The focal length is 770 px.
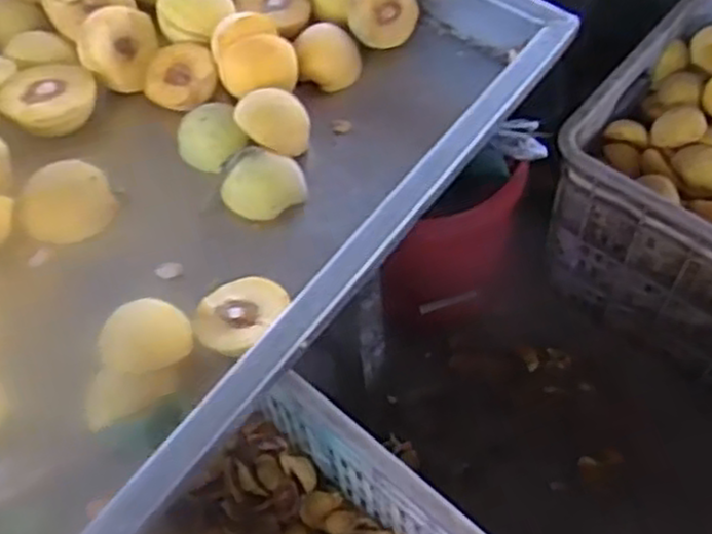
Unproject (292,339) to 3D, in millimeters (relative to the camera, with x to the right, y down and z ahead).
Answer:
(-36, 46, 483)

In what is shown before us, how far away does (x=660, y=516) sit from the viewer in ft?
3.387

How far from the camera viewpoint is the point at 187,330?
0.502 metres

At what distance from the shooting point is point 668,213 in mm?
765

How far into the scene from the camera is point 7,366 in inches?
20.58

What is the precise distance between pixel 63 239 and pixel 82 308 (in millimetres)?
60

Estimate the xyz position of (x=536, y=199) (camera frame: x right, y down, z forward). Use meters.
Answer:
(0.215, -0.077, 0.889)

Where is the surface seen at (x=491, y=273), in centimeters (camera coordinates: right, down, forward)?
(16.7, 1.0, 91.8)

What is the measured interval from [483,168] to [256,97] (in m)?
0.281

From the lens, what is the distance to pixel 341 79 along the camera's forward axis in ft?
2.229

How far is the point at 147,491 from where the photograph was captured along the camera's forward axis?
16.96 inches

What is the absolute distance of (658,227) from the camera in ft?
2.587

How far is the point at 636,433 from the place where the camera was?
3.323ft

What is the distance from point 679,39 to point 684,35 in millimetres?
15

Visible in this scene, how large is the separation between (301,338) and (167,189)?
20.1 cm

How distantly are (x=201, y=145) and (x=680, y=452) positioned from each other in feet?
2.446

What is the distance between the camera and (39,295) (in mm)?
556

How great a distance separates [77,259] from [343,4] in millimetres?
311
